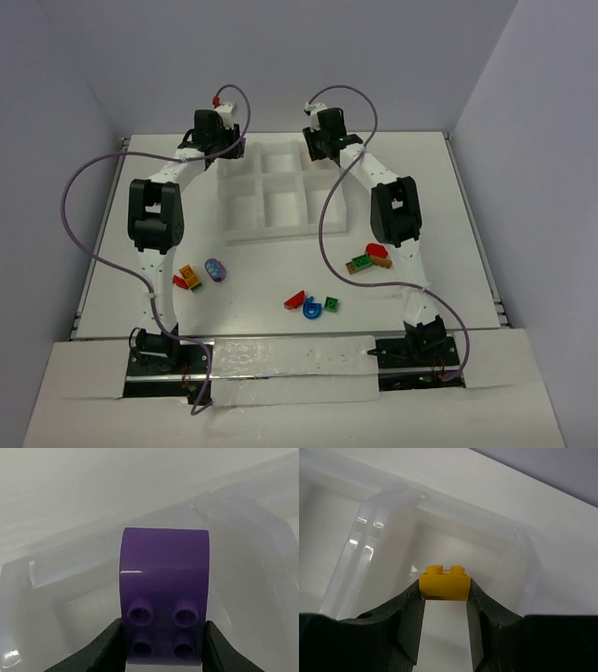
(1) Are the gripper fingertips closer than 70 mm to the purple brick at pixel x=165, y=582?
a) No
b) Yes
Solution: b)
